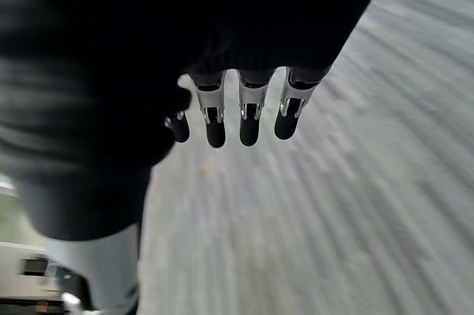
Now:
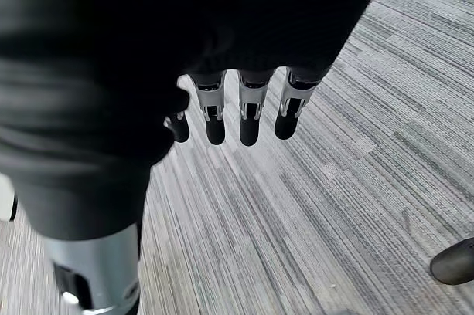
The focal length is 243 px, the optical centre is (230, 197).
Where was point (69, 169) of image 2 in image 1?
on the gripper
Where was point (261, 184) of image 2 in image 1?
[382, 192]
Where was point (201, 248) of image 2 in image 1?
[301, 258]
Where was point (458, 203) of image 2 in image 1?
out of view
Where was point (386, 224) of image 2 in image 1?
out of view
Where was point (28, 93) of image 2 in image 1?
on the gripper
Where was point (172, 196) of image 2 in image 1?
[265, 199]
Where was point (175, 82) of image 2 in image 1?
on the gripper
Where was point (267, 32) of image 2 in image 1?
on the gripper
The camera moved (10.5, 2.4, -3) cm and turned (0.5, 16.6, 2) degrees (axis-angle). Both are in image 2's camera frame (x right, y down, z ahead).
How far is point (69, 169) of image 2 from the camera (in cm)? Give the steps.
Same point in image 1: it moves with the camera, so can't triangulate
Depth by eye ≈ 5.7 cm
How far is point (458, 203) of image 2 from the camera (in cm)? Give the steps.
Same point in image 1: out of view, so can't triangulate
Depth by eye ≈ 49.1 cm
